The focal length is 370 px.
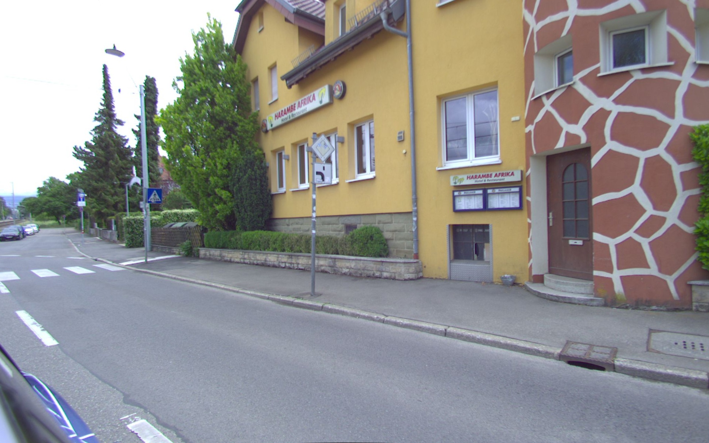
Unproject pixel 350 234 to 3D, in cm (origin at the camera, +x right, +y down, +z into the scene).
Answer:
(3, 37, 988)

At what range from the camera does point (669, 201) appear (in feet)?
17.1

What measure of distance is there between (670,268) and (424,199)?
4.41m

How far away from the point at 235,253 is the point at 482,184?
9.07 metres

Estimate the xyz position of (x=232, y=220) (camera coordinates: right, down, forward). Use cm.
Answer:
(-464, 1, 1470)

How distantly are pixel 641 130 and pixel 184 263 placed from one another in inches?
541

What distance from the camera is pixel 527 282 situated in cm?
706

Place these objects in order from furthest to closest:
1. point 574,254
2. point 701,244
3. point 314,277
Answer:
point 314,277, point 574,254, point 701,244

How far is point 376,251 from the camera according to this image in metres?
9.10

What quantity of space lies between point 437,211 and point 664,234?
3.93m

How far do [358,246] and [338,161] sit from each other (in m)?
2.70

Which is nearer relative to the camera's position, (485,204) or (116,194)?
(485,204)

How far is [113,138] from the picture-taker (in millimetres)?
35004

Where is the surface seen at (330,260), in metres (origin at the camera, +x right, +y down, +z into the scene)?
(-0.48, 1.04, 9.75)

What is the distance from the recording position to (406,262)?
8.25 m

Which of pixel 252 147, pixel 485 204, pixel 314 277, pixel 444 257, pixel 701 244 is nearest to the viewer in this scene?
pixel 701 244

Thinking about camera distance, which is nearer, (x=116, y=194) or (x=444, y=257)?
(x=444, y=257)

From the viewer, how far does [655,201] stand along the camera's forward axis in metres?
5.25

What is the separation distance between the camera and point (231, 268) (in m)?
11.9

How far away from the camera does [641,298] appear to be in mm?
5349

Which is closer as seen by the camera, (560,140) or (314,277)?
(560,140)

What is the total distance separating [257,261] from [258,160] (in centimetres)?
395

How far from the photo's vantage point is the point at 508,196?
7.28m
